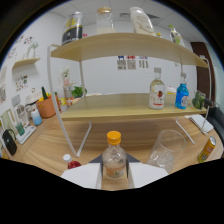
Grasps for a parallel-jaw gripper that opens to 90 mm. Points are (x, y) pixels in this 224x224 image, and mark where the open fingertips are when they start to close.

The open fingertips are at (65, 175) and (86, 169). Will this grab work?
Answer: No

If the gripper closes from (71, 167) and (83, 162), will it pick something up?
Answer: No

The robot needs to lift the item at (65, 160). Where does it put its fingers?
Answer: [[65, 168], [78, 160]]

